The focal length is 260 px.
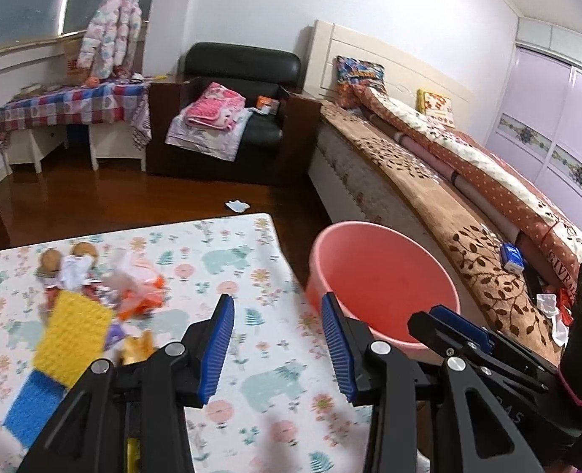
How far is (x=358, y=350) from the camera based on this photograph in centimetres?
8.1

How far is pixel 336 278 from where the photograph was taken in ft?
1.372

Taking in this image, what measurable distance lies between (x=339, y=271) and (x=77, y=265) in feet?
1.201

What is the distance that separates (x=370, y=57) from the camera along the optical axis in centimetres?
155.0

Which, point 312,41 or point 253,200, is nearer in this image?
point 253,200

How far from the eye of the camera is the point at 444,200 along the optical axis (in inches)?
25.41

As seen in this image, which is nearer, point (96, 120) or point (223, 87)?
point (96, 120)

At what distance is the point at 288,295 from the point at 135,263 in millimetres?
172

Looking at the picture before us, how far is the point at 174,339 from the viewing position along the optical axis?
0.223 meters

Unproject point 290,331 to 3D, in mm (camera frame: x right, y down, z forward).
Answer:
(0, 100, 262)

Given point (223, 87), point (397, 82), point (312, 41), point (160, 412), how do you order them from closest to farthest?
point (160, 412) < point (223, 87) < point (312, 41) < point (397, 82)

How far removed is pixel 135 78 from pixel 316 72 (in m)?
1.211

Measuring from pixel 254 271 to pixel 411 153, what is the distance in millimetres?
937

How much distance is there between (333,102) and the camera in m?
1.575

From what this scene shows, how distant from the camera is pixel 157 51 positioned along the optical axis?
130.5 centimetres

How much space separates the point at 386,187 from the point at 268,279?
0.607m

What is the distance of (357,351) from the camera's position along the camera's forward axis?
8.0 centimetres

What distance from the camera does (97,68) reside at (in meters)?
0.979

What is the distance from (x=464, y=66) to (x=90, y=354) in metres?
2.908

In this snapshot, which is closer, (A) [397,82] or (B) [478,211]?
(B) [478,211]

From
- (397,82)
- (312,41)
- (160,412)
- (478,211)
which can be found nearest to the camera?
(160,412)

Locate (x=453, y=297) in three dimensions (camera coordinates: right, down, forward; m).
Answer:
(0.232, 0.086, 0.312)

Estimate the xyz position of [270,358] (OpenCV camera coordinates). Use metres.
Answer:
(-0.019, 0.118, 0.234)
